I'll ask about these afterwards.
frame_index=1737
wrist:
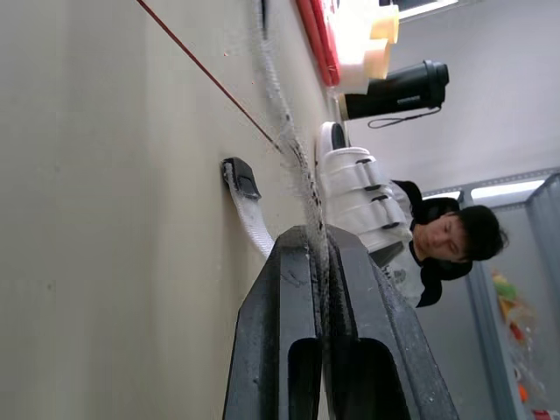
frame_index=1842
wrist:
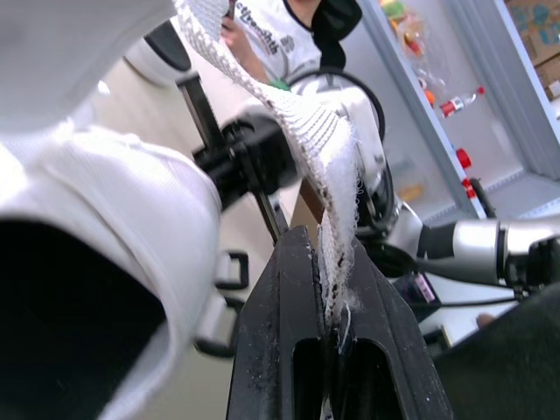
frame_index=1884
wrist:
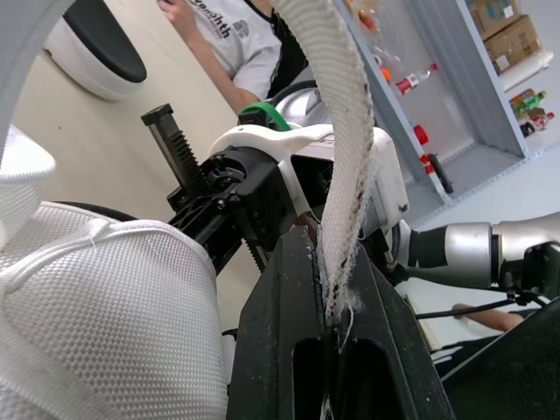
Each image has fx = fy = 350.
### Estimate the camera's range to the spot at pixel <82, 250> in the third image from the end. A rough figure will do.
7 cm

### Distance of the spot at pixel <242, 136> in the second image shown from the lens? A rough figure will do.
21 cm

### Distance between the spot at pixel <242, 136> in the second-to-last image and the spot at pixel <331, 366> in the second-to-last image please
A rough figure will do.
16 cm

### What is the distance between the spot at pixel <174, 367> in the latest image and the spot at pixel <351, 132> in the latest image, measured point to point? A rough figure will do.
8 cm

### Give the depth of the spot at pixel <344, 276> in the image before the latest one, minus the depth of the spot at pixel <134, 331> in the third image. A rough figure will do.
-2 cm

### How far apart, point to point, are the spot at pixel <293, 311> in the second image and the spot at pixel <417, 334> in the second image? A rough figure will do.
2 cm

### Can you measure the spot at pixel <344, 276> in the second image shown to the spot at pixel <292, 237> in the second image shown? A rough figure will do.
2 cm

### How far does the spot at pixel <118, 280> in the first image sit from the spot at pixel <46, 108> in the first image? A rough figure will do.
4 cm

